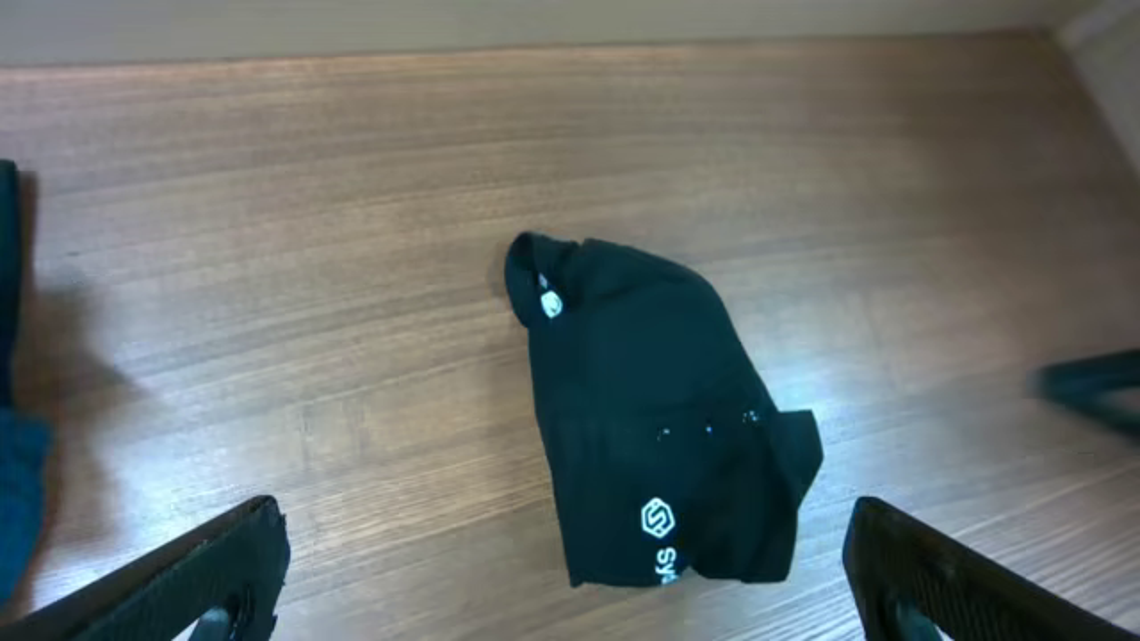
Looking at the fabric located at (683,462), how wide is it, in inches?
About 6.4in.
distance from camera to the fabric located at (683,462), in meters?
About 0.376m.
